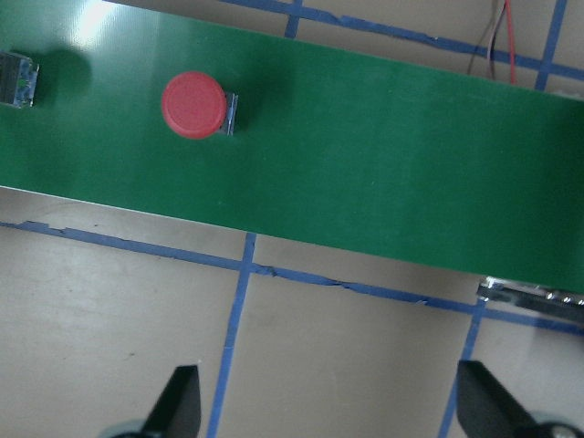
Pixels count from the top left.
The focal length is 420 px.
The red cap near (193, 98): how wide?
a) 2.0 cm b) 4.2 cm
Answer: b
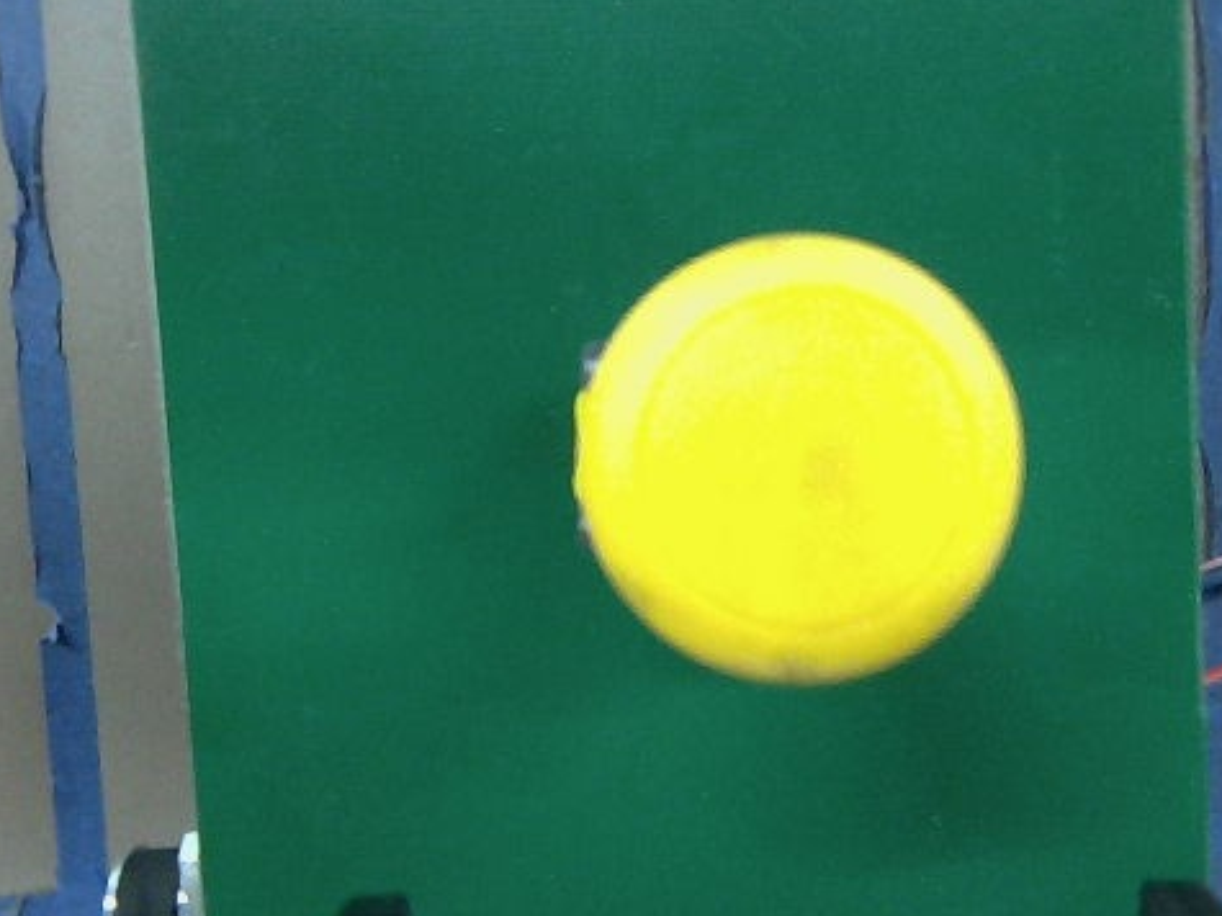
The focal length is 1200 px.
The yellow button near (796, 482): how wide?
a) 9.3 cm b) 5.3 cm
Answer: b
